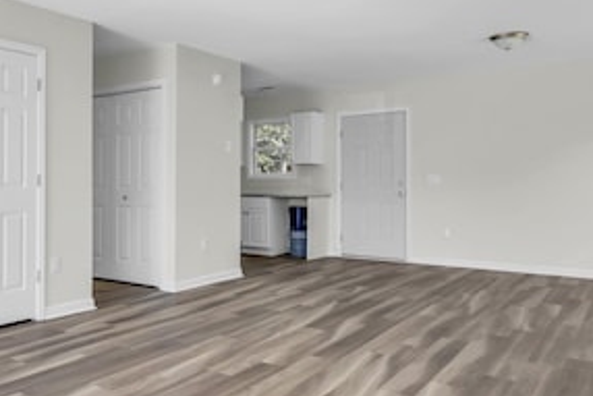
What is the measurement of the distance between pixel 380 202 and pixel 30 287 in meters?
5.26

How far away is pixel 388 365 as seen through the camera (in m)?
3.59

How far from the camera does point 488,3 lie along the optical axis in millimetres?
4728

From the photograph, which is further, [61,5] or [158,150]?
[158,150]

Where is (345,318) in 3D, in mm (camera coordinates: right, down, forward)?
(331, 938, 4721)

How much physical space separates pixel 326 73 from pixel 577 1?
3.10m

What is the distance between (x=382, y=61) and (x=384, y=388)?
174 inches

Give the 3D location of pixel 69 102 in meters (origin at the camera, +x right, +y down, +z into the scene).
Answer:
(-1.82, -0.77, 4.32)

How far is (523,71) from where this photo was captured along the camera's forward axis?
7.46 m

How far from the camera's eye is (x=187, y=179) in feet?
18.3

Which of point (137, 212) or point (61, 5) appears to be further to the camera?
point (137, 212)

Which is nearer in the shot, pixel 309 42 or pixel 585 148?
pixel 309 42

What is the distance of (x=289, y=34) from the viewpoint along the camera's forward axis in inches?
212

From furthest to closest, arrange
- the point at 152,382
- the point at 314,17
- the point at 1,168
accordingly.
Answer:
the point at 314,17, the point at 1,168, the point at 152,382

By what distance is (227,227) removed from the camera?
6.23 meters

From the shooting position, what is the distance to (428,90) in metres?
7.95

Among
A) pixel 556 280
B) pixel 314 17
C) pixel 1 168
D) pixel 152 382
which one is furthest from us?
pixel 556 280

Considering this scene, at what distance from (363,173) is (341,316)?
3850 millimetres

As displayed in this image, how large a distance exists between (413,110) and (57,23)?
16.7 feet

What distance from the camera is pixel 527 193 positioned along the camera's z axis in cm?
744

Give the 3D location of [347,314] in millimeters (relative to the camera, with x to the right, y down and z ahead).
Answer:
(357, 933, 4868)

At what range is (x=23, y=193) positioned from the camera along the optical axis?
3.98 metres

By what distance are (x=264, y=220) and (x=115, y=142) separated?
3203mm
